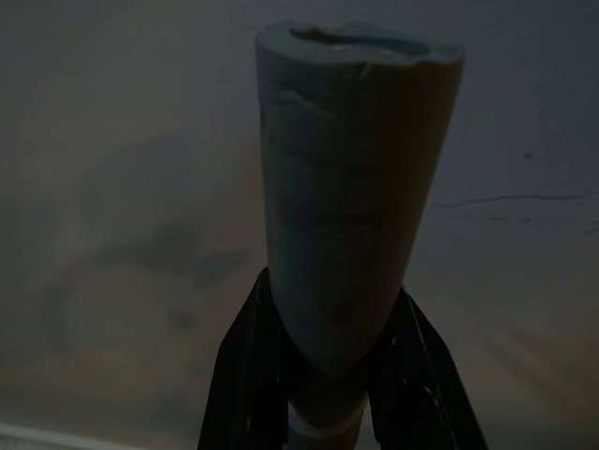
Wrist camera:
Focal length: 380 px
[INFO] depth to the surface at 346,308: 0.064 m
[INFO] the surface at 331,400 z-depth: 0.081 m
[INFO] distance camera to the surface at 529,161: 0.182 m
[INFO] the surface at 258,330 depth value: 0.067 m
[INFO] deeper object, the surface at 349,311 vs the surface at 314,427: the surface at 314,427
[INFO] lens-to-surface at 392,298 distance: 0.069 m
